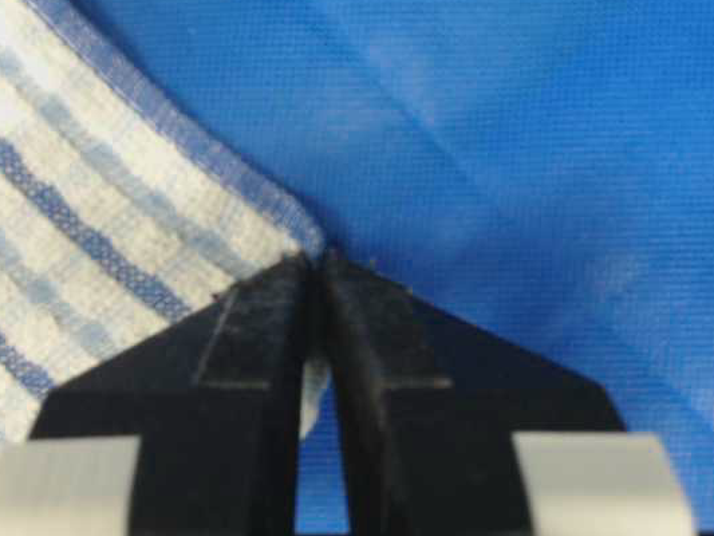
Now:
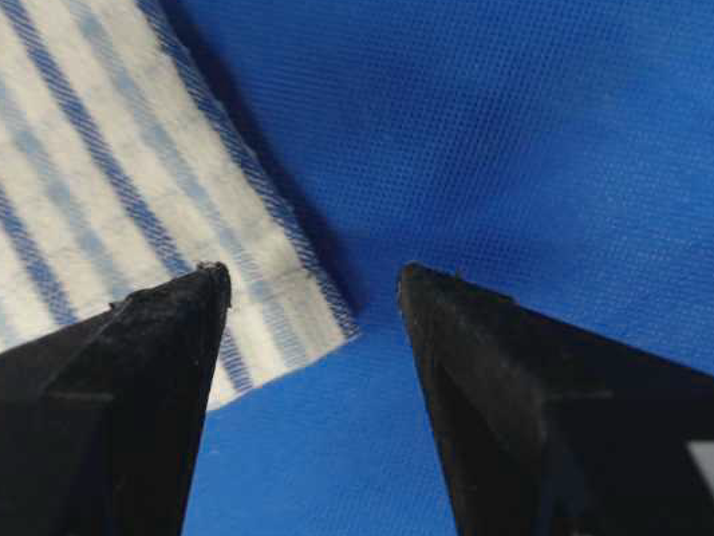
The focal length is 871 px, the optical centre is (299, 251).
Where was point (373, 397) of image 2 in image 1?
out of view
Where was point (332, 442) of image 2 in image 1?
out of view
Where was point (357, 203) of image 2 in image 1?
out of view
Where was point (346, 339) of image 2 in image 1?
out of view
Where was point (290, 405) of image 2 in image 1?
out of view
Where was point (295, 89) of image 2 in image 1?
out of view
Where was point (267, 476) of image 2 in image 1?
out of view
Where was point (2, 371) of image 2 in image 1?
on the gripper
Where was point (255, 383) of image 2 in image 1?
out of view
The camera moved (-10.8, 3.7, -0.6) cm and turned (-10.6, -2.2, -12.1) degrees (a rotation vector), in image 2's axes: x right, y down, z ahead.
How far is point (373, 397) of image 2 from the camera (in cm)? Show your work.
In image 1: out of view, so can't triangulate
Depth by eye ≈ 19.5 cm
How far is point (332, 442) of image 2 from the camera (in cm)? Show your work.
In image 1: out of view, so can't triangulate
Depth by eye ≈ 19.8 cm
